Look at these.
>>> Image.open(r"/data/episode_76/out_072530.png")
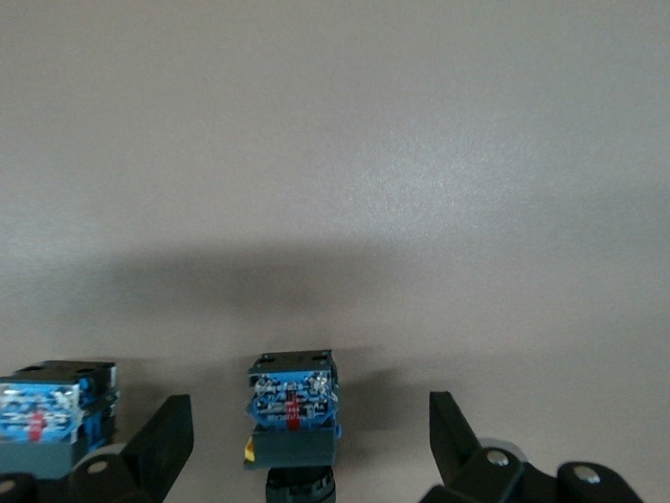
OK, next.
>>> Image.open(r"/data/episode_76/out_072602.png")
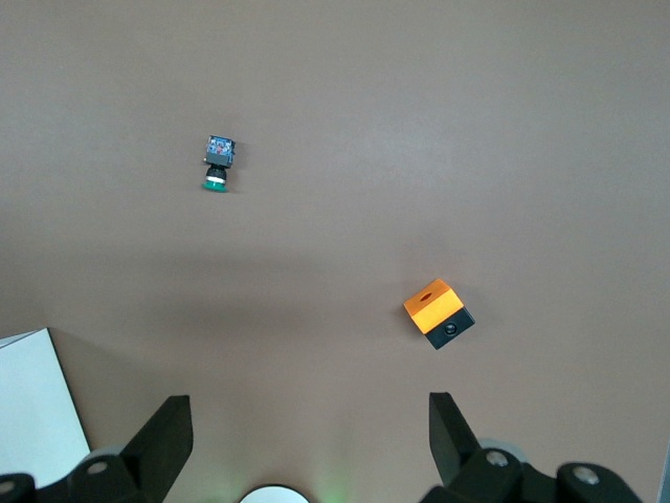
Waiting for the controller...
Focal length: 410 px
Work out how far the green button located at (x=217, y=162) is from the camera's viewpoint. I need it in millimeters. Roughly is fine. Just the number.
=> 603
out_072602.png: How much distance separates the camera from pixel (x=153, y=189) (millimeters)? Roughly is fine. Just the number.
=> 636
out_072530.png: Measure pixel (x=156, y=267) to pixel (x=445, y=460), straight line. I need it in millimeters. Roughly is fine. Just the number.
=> 143
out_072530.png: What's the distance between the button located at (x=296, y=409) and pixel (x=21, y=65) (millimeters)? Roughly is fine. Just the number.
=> 195
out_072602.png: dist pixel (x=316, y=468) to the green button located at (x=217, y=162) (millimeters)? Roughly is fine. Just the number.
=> 546
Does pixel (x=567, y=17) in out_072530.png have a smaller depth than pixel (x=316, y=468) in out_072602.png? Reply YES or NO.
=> YES
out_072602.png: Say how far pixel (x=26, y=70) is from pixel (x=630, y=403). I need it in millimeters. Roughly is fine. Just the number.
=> 1118
